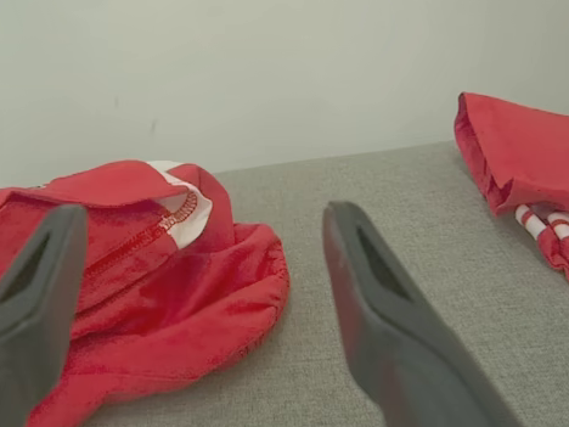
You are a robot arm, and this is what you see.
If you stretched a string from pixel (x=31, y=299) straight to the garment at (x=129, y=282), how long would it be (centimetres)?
17.7 centimetres
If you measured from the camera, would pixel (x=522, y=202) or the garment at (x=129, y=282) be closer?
The garment at (x=129, y=282)
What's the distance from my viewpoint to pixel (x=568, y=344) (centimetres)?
27.0 centimetres
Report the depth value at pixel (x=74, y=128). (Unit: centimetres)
64.3 centimetres
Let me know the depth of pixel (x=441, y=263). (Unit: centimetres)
32.9 centimetres
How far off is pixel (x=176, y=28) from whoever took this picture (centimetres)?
60.3 centimetres
